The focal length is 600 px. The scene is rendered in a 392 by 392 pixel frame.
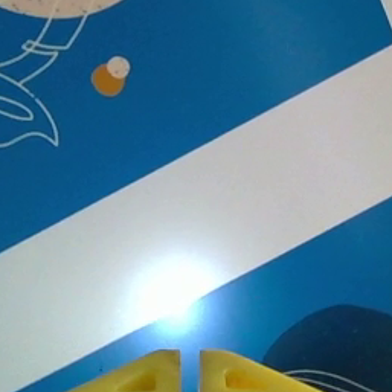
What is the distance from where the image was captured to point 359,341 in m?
0.578

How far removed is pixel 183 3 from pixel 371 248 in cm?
27.2

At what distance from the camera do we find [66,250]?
51.3 cm

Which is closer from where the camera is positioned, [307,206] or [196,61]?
[196,61]

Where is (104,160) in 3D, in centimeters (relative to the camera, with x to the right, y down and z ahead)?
(-7.5, -2.9, 49.0)

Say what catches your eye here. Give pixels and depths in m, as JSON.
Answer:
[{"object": "blue wall panel", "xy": [220, 328], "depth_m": 0.556}]

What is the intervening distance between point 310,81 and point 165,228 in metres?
0.172

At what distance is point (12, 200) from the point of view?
49.2cm

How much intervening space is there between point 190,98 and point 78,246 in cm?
15.7

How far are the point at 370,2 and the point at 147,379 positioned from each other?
45.2 cm

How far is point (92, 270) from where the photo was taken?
1.711ft

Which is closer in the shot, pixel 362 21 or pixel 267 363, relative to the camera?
pixel 362 21

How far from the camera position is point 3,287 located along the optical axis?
51.7cm

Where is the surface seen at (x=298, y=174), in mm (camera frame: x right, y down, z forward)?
(87, -19, 514)

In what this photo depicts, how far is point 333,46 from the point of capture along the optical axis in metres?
0.481

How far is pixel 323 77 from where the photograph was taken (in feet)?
1.603

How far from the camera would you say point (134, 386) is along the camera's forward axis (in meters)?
0.082

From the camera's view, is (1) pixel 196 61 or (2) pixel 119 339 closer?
(1) pixel 196 61
